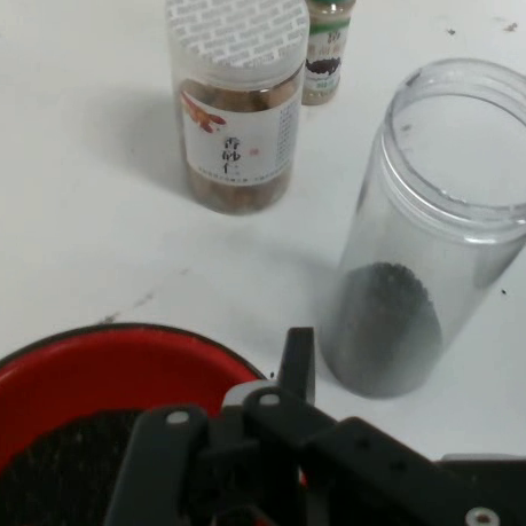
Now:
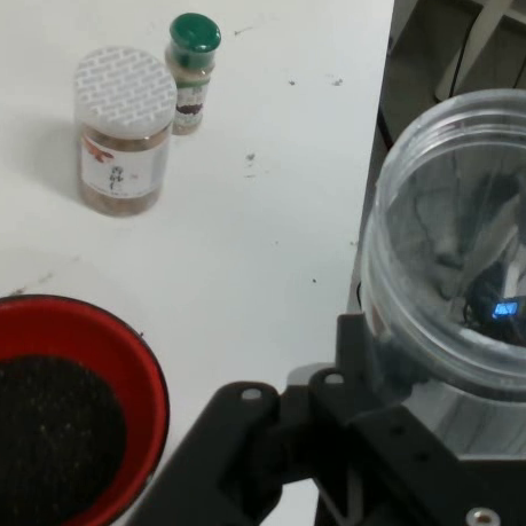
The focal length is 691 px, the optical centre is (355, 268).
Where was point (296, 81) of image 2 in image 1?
[456, 30]
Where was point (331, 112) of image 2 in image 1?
[507, 65]
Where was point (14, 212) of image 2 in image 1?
[103, 213]
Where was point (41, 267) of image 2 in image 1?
[138, 285]
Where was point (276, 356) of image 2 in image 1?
[460, 404]
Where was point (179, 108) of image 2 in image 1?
[310, 63]
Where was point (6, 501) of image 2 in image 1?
out of view
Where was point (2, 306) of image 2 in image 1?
[74, 342]
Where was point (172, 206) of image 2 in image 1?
[305, 198]
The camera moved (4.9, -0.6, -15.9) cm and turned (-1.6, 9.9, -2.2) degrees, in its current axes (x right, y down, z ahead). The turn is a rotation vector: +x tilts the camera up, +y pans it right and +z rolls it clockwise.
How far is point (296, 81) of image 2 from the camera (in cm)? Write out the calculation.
In image 1: (456, 30)
Lens distortion: small
Without the rotation = (456, 30) rotated by (1.6, -9.9, 2.2) degrees = (346, 13)
Disparity in y = 13 − 81 = -68 px
Pixels from centre = 13 − 268 = -255 px
Depth = (focal length × move down − pixels from centre × move ahead) / disparity = (691 × (-0.6) − (-255) × (-15.9)) / (-68) = (-414.6 − 4054.5) / (-68) = -4469.1 / (-68) = 65.7 cm
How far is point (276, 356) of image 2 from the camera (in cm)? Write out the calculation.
In image 1: (460, 404)
Lens distortion: small
Without the rotation = (460, 404) rotated by (1.6, -9.9, 2.2) degrees = (335, 384)
Disparity in x = 335 − 276 = 59 px
Pixels from centre = 335 − 355 = -20 px
Depth = (focal length × move right − pixels from centre × move ahead) / disparity = (691 × 4.9 − (-20) × (-15.9)) / 59 = (3385.9 − 318) / 59 = 3067.9 / 59 = 52.0 cm
